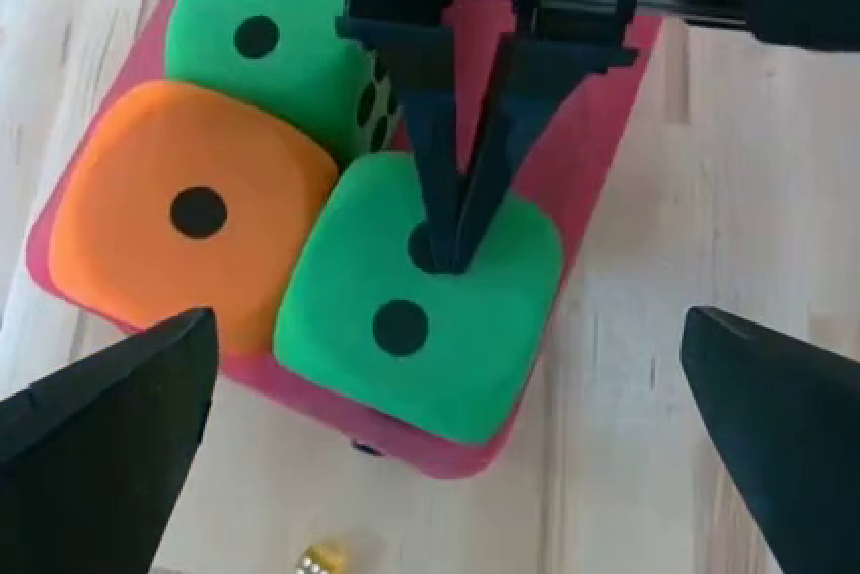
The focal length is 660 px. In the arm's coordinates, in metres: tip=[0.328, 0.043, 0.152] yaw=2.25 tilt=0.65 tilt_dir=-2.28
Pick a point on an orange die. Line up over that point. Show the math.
Orange die: pixel (201, 181)
Spot straight below the gripper: (472, 364)
Error right in the image ≈ -0.084 m
Error up in the image ≈ 0.059 m
Image right, in the arm's axes = (cos(yaw), sin(yaw)) = (cos(2.25), sin(2.25)) = (-0.628, 0.778)
Image up, in the arm's axes = (-sin(yaw), cos(yaw)) = (-0.778, -0.628)
Move = error right · image right + error up · image up = -0.084 · (-0.628, 0.778) + 0.059 · (-0.778, -0.628) = (0.007, -0.102) m
New position = tip + move = (0.328, 0.043) + (0.007, -0.102) = (0.335, -0.059) m
Distance to move = √(0.007² + (-0.102)²) = 0.102 m
Lined up already (within 0.02 m)? 0.102 ≥ 0.02, so no
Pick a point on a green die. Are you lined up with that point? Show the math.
Green die: pixel (410, 339)
Spot straight below the gripper: (472, 364)
Error right in the image ≈ -0.018 m
Error up in the image ≈ 0.007 m
Image right, in the arm's axes = (cos(yaw), sin(yaw)) = (cos(2.25), sin(2.25)) = (-0.628, 0.778)
Image up, in the arm's axes = (-sin(yaw), cos(yaw)) = (-0.778, -0.628)
Move = error right · image right + error up · image up = -0.018 · (-0.628, 0.778) + 0.007 · (-0.778, -0.628) = (0.006, -0.018) m
New position = tip + move = (0.328, 0.043) + (0.006, -0.018) = (0.334, 0.025) m
Distance to move = √(0.006² + (-0.018)²) = 0.019 m
Lined up (within 0.02 m)? 0.019 < 0.02, so yes
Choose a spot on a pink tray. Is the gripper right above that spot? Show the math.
Pink tray: pixel (562, 173)
Spot straight below the gripper: (472, 364)
Error right in the image ≈ 0.034 m
Error up in the image ≈ 0.065 m
Image right, in the arm's axes = (cos(yaw), sin(yaw)) = (cos(2.25), sin(2.25)) = (-0.628, 0.778)
Image up, in the arm's axes = (-sin(yaw), cos(yaw)) = (-0.778, -0.628)
Move = error right · image right + error up · image up = 0.034 · (-0.628, 0.778) + 0.065 · (-0.778, -0.628) = (-0.072, -0.014) m
New position = tip + move = (0.328, 0.043) + (-0.072, -0.014) = (0.256, 0.029) m
Distance to move = √((-0.072)² + (-0.014)²) = 0.073 m
Lined up (within 0.02 m)? 0.073 ≥ 0.02, so no
